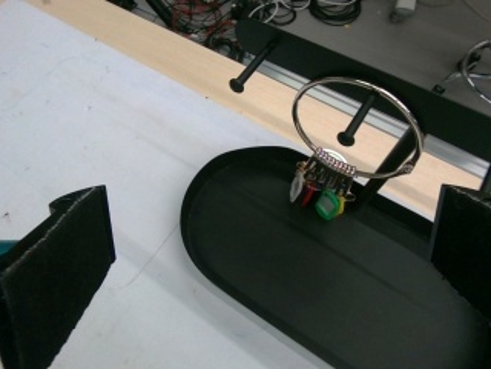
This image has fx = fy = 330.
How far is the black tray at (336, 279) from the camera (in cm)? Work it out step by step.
Physical span ≈ 15.6 cm
Edge pixels: (307, 348), (385, 199)
Span in pixels = √((385 - 307)² + (348 - 199)²) = 168 px
Distance from the camera = focal length · physical span / span in pixels = 330 · 15.6 / 168 = 30.6 cm
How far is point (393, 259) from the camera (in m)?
0.318
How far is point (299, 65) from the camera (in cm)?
19.5
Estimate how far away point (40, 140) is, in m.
0.403
